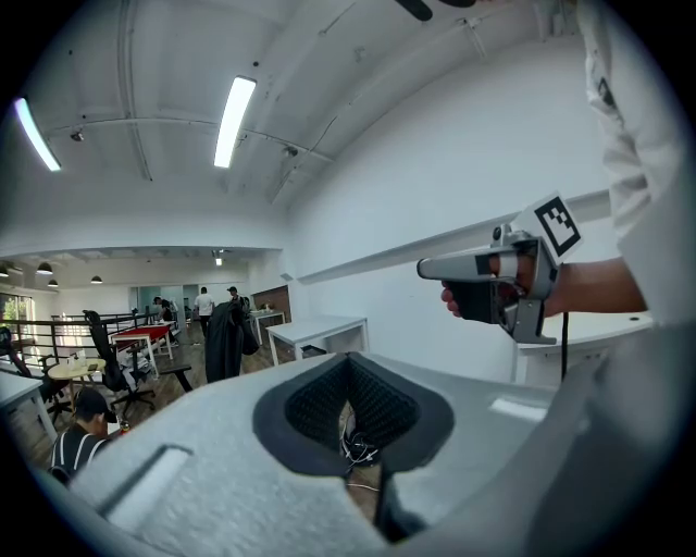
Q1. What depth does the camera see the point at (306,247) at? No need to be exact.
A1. 2.8m.

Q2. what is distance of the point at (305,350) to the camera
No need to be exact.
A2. 3.1m.

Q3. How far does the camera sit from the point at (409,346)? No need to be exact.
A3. 1.6m.

